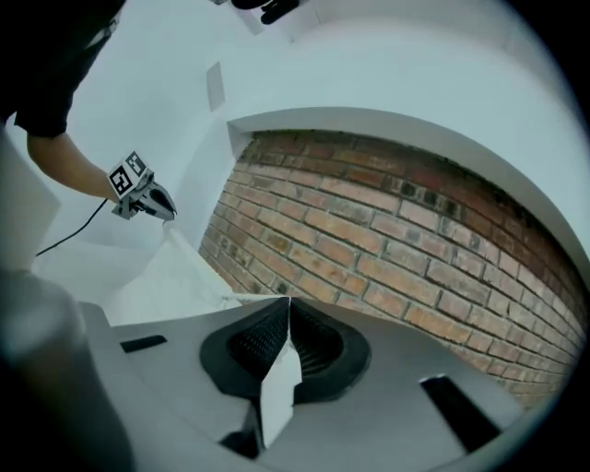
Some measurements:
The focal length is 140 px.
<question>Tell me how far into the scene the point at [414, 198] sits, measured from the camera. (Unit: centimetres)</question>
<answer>Roughly 30.0 centimetres from the viewpoint.</answer>
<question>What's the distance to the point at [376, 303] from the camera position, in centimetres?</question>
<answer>It's roughly 29.8 centimetres from the lens.</answer>
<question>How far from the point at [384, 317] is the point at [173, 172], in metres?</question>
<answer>Looks like 0.890 metres.</answer>
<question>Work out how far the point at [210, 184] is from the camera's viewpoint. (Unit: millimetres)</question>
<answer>Estimated at 600 millimetres.</answer>
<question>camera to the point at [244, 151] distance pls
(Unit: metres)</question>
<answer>Around 0.642 metres.</answer>
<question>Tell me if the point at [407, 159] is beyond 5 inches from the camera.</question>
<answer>Yes.</answer>
